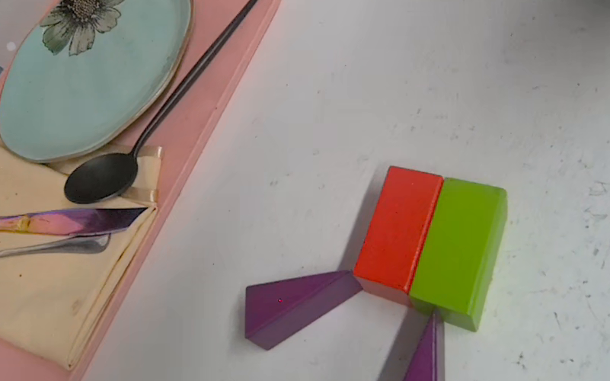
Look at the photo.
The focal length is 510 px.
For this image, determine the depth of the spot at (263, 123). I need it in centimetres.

36.0

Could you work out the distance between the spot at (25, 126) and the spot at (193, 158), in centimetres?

17.1

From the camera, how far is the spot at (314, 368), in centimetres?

27.5

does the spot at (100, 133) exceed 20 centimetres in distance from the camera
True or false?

true

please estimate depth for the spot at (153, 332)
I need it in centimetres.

32.0

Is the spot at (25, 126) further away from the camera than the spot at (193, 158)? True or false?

true

